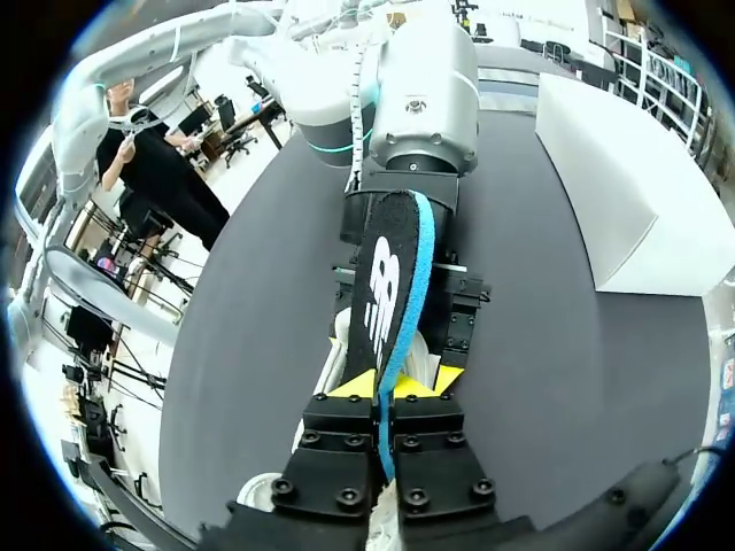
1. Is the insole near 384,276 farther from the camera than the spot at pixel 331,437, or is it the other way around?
insole near 384,276
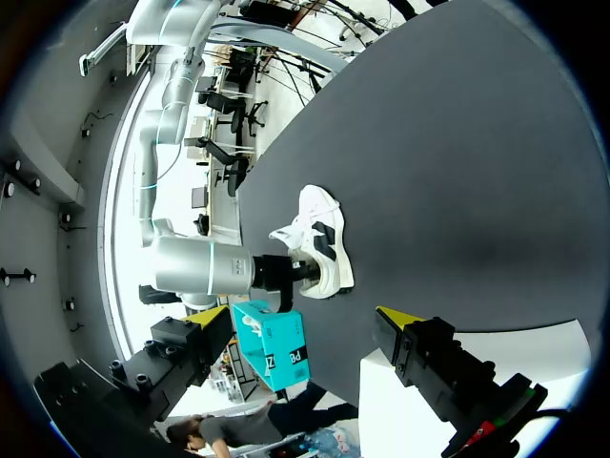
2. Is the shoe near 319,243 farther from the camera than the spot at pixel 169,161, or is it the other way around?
spot at pixel 169,161
